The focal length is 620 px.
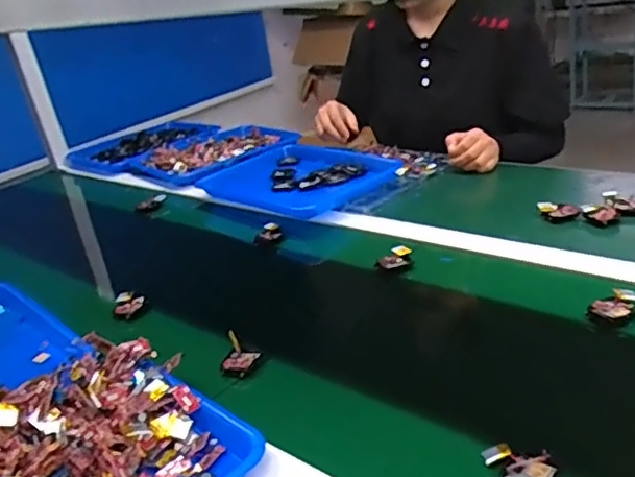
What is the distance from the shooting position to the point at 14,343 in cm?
74.0

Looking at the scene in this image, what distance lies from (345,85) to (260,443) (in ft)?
3.24

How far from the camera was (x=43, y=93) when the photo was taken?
143.1 cm

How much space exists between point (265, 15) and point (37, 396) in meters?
1.94

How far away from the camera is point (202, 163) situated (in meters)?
1.25

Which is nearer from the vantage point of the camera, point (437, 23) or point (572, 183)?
point (572, 183)

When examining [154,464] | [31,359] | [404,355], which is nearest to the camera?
[154,464]

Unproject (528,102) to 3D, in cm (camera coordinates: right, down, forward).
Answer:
(38.3, -24.6, 111.7)

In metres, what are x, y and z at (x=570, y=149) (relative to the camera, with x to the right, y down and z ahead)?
(0.884, -0.309, 2.136)

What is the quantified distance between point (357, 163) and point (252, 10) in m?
1.30

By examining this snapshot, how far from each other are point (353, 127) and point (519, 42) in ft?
1.09

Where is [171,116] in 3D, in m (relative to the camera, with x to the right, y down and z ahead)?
(-0.505, -0.423, 2.187)

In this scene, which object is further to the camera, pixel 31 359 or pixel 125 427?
pixel 31 359

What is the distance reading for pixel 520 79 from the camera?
1.10 m

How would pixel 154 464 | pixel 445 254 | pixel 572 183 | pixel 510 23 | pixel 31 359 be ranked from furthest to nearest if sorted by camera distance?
pixel 510 23 > pixel 572 183 > pixel 445 254 > pixel 31 359 > pixel 154 464

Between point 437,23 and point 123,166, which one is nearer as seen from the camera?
point 437,23

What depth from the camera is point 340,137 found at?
117.6cm

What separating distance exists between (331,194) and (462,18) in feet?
1.35

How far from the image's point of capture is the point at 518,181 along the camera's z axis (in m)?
1.01

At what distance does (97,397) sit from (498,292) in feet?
1.60

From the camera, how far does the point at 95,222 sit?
150.8cm

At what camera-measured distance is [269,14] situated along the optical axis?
226.2 centimetres

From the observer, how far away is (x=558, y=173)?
991 mm
